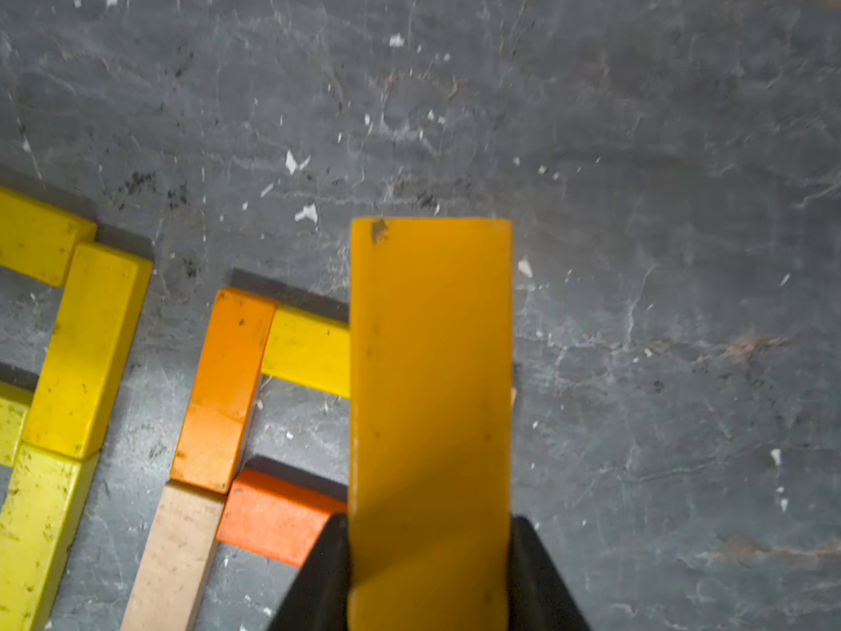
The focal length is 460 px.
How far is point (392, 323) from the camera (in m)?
0.076
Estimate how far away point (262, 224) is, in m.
0.228
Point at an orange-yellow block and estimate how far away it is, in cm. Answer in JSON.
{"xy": [224, 390], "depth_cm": 21.7}
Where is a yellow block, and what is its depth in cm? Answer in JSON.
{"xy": [431, 269], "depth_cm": 7.6}
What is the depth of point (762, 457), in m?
0.242
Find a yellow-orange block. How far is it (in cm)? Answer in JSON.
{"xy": [109, 276], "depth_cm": 21.3}
